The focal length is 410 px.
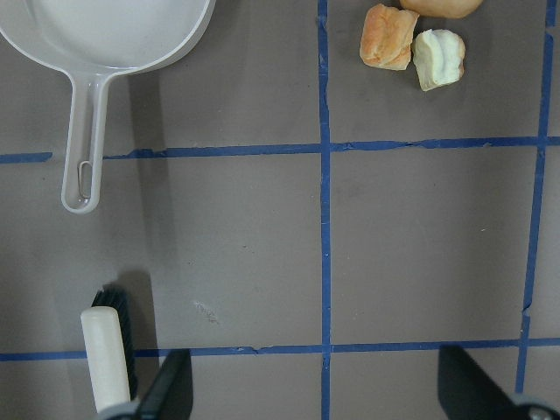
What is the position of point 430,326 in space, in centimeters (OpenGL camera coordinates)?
(17.6, -13.9, -48.3)

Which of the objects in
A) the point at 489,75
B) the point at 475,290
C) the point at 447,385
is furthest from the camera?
the point at 475,290

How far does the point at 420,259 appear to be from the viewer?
1.538 feet

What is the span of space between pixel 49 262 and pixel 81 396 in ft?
0.58

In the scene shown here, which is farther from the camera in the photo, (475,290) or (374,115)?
(475,290)

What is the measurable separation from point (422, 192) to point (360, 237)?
85 mm

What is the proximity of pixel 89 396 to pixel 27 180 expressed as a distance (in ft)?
0.90

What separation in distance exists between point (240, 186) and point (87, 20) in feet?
0.77

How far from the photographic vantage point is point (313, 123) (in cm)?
44.2

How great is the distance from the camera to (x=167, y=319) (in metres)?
0.48

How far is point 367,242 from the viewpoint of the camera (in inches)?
18.34

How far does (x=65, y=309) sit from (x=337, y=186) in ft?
1.15

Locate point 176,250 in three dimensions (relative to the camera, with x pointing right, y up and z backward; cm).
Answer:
(-12.2, -4.7, -46.9)

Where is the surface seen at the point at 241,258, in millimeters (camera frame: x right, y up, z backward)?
(-46, -56, -470)

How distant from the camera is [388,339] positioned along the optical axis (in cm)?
48.7

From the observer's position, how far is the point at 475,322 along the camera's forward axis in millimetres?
482

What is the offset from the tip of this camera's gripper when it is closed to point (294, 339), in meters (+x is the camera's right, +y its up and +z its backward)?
(0.003, -0.098, -0.328)

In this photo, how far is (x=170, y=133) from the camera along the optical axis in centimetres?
44.6

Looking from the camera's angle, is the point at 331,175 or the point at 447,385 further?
the point at 331,175

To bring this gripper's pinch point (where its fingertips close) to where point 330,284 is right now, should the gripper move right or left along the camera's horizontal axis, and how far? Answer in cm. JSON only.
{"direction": "right", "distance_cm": 4.5}

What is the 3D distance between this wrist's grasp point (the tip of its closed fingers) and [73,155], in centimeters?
31.0

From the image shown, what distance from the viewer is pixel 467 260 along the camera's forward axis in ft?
1.54

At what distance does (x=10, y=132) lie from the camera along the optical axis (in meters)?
0.45

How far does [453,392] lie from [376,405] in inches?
16.41

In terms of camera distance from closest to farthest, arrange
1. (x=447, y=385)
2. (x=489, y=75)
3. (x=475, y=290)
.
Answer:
(x=447, y=385), (x=489, y=75), (x=475, y=290)

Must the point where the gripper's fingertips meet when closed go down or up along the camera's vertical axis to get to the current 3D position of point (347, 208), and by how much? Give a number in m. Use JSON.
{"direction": "up", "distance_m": 0.059}
